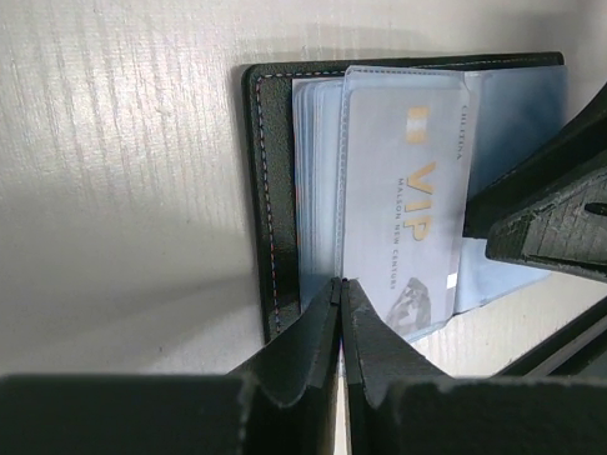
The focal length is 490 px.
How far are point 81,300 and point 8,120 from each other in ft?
0.14

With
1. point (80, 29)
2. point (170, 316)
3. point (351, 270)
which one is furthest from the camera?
point (351, 270)

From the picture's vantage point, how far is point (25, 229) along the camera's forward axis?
0.355 feet

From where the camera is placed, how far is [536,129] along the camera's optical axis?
19.8cm

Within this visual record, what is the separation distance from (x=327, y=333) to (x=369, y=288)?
0.197ft

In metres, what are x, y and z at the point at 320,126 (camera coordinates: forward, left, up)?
(0.135, -0.005, 0.028)

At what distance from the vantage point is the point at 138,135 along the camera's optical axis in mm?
117

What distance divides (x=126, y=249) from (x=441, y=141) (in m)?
0.10

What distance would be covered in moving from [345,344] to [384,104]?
7.7cm

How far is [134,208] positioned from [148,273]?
0.02m

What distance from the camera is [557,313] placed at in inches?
10.34

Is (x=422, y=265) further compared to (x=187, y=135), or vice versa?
(x=422, y=265)

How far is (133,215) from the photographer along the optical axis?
4.73 inches

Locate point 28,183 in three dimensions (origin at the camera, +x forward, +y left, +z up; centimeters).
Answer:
(10.7, 5.7, 0.9)

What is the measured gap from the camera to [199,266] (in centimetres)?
13.3

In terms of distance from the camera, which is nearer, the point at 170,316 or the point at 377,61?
the point at 170,316

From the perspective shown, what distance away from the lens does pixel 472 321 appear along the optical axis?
8.41 inches

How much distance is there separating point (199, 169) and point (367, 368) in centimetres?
7.1

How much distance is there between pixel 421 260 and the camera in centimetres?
16.9

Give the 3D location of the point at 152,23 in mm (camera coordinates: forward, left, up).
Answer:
(114, 34, 46)

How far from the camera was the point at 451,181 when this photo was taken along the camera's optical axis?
170 mm

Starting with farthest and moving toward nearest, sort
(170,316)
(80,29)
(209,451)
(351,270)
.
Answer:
(351,270) → (170,316) → (80,29) → (209,451)
